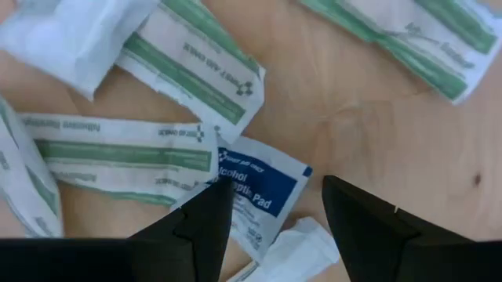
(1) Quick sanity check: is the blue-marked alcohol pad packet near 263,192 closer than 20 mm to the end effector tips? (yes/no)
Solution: Yes.
